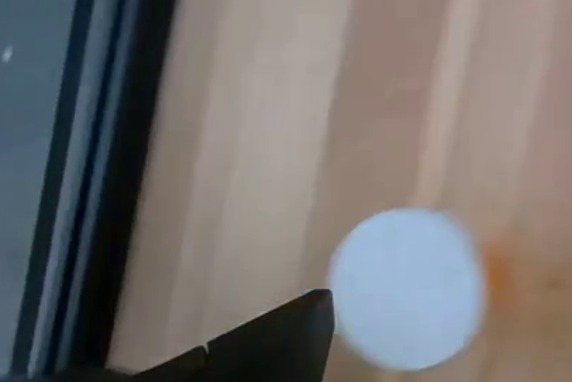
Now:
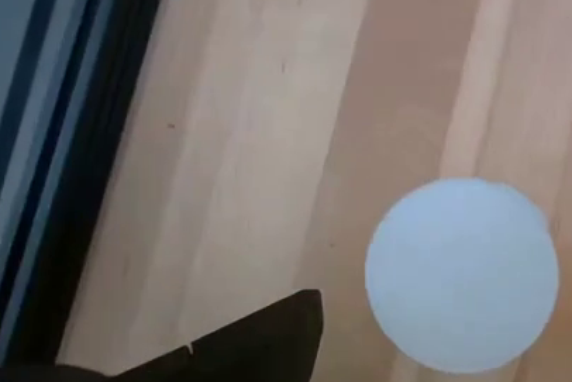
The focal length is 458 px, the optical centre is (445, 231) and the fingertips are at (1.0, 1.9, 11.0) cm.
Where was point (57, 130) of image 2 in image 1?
[97, 137]
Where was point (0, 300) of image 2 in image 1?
[62, 302]
